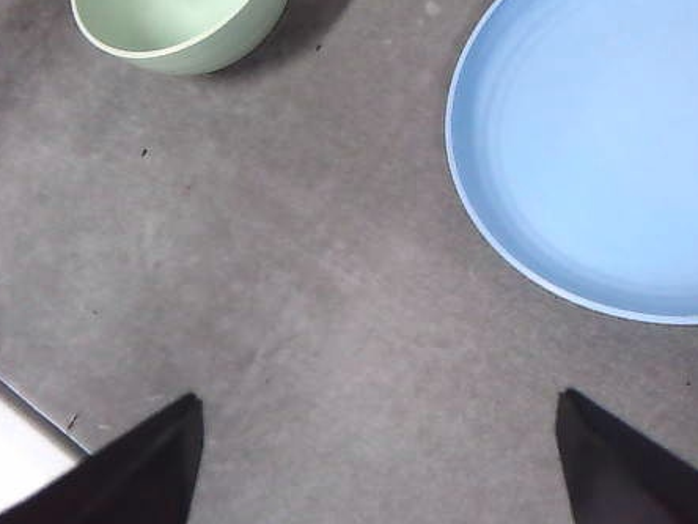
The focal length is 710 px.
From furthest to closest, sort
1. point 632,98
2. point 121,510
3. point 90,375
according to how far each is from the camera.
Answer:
1. point 90,375
2. point 632,98
3. point 121,510

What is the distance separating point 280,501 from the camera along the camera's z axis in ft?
1.092

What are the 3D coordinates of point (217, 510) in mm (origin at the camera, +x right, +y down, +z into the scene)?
(-62, 118, 343)

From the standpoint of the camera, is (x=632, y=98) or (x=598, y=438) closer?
(x=598, y=438)

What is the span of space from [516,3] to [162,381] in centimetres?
26.3

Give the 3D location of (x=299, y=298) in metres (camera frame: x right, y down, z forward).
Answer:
(-0.025, 0.018, 0.361)

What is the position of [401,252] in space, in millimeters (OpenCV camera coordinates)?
(26, -5, 349)

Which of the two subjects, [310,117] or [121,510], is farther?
[310,117]

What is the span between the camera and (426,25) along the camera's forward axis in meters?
0.385

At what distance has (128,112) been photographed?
1.452 feet

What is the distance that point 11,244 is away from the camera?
442 millimetres

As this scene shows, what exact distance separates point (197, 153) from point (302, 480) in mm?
194

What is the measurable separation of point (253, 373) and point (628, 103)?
224mm

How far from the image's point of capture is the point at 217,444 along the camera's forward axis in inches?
13.90

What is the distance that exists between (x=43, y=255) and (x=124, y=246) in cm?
5.7

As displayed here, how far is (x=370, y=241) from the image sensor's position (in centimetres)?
35.7

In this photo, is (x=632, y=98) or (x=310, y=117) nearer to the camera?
(x=632, y=98)

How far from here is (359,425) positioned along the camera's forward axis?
0.330 metres

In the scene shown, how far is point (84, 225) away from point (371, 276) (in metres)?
0.186

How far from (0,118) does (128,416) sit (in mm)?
235

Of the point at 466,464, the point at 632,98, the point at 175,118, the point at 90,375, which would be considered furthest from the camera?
the point at 175,118

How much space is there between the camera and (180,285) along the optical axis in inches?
15.32

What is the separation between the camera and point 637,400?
0.292 m
